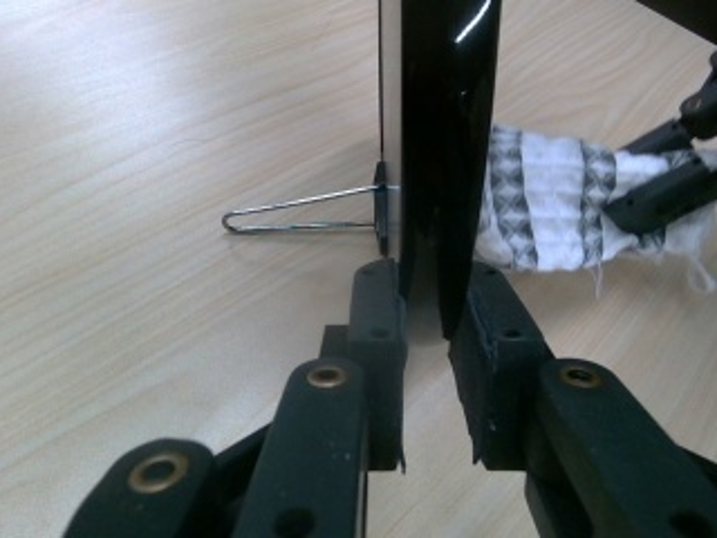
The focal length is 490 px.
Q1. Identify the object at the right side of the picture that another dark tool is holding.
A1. It is a white cloth with grey patterned stripes.

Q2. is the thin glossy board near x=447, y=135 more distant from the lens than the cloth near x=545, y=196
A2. no

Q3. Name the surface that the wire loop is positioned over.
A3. A light wood-grain tabletop.

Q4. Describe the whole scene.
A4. A black gripper at the bottom of the view is at a thin, upright object with a glossy black face and a bent wire loop sticking out of its other side. To the right, a second dark gripper holds a white and grey patterned cloth near the glossy face. Everything is over a light wood-grain table.

